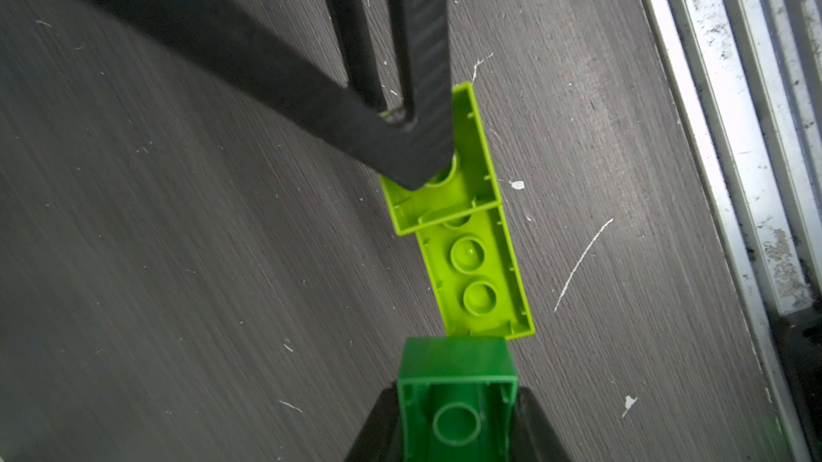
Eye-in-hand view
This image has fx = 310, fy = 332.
### how far to strafe and how far to raise or lower to aim at the topmost lime brick at (462, 191)
right 0 cm; up 5 cm

### how far do I still have to push forward to be even with the topmost lime brick at (462, 191)
4 cm

